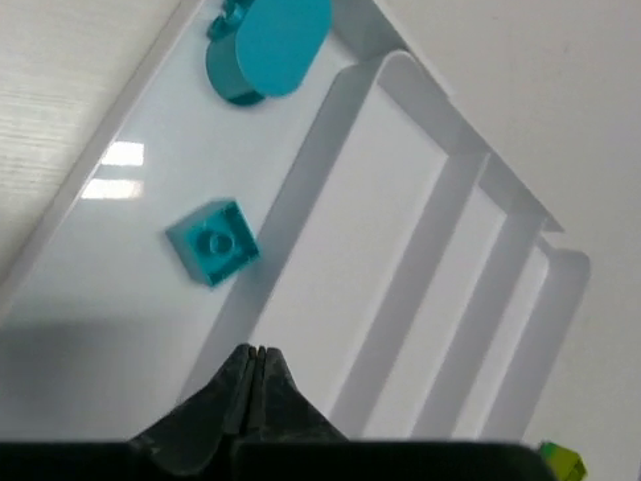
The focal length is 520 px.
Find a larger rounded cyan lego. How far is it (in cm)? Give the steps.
Position in the image: (266, 37)
Opposite edges: (210, 41), (323, 41)
Apparent size = 323 - 210 = 113 px
Real size ≈ 5.2 cm
Distance from the camera = focal length · real size / apparent size = 520 · 5.2 / 113 = 23.9 cm
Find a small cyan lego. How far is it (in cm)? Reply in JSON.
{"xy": [214, 242], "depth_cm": 24.7}
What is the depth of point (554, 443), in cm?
48.8
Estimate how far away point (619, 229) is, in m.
0.480
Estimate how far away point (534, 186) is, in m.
0.401
